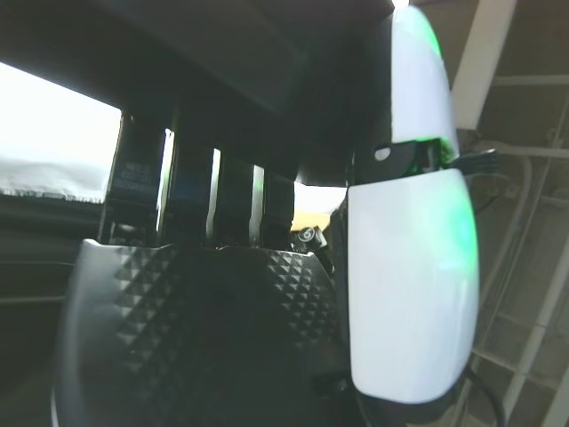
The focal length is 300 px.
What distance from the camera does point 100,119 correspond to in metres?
0.360

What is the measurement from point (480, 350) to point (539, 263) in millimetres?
672

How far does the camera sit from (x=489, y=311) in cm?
189.0

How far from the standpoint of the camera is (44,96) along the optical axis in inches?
12.36

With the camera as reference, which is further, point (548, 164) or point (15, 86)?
point (548, 164)

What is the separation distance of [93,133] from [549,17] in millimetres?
2707

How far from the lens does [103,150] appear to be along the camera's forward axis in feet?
1.230

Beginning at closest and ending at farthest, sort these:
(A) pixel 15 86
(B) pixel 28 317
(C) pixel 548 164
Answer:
(A) pixel 15 86 < (B) pixel 28 317 < (C) pixel 548 164

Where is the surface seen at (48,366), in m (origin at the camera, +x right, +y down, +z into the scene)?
(-0.389, 0.208, 0.454)

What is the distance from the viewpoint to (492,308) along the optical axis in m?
1.901

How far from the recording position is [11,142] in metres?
0.307

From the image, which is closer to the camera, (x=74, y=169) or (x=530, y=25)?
(x=74, y=169)

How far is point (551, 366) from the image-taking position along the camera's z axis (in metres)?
1.747

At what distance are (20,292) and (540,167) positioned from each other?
2.463 metres

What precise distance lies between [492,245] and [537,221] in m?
0.314

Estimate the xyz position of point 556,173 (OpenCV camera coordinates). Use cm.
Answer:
(163.4, -38.4, 178.5)

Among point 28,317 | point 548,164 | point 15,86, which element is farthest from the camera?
point 548,164

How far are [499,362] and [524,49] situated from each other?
2055mm

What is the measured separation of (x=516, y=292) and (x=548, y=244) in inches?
14.05

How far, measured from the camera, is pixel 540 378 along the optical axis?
5.811 feet

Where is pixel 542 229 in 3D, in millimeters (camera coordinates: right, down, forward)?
(1585, -36, 1835)

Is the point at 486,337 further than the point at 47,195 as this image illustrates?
Yes

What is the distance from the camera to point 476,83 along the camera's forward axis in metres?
1.615
